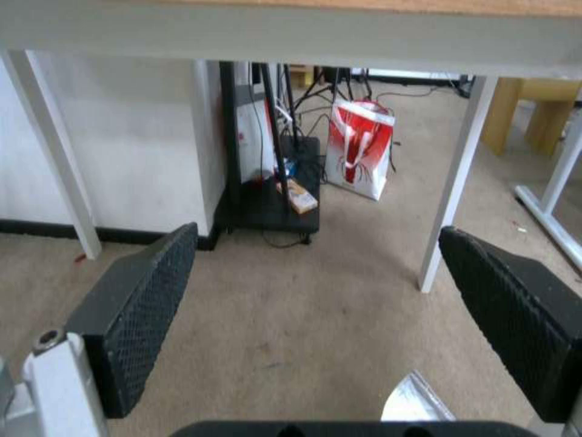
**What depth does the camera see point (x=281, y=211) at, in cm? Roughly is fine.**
118 centimetres.

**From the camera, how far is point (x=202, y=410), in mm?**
735 millimetres.

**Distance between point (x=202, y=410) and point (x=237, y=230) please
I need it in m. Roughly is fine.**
0.58 metres.

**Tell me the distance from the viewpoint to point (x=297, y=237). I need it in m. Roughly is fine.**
1.19 metres.

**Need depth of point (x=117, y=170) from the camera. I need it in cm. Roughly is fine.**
101 centimetres.

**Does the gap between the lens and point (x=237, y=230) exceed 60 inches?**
No.

